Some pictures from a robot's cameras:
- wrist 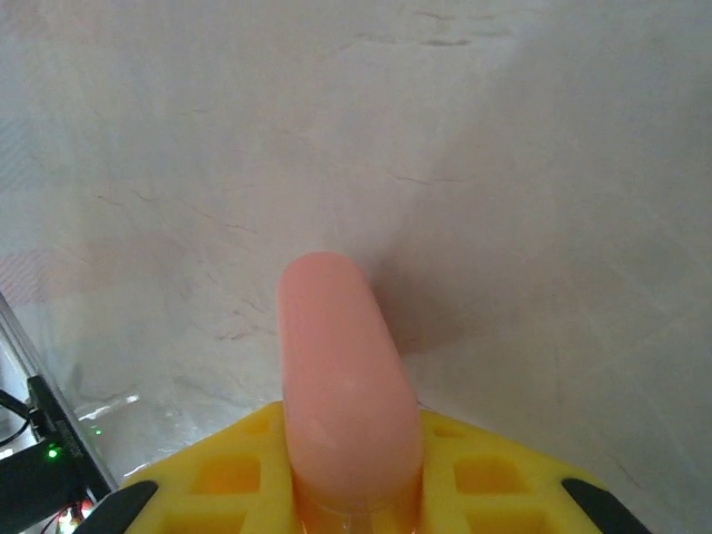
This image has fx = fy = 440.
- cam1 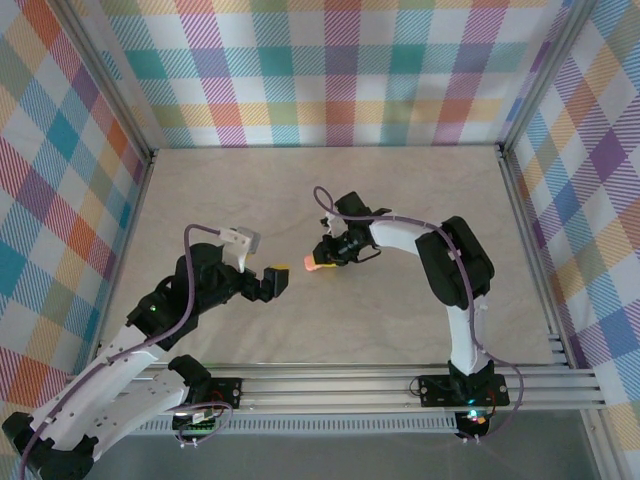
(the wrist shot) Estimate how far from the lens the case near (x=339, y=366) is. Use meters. 0.07 meters
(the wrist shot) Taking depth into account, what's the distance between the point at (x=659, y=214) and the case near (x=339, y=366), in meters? 0.05 meters
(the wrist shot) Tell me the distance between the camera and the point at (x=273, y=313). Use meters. 0.14 meters
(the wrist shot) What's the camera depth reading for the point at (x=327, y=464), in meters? 0.06 meters
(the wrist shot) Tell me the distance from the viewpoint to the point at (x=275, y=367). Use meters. 0.15 meters
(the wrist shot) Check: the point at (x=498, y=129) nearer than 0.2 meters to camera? yes
